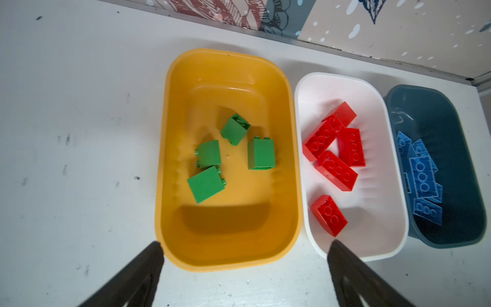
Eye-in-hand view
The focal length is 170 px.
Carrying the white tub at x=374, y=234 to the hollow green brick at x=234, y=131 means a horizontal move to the left in the frame.
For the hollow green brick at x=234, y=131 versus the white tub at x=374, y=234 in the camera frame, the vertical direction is up.
